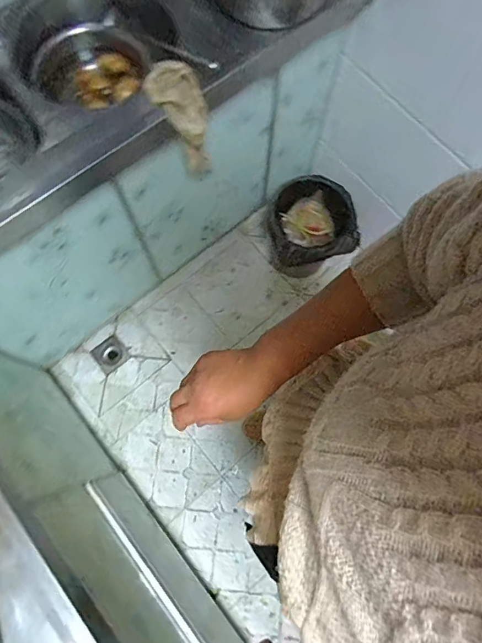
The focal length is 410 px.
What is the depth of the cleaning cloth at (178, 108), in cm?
78.2
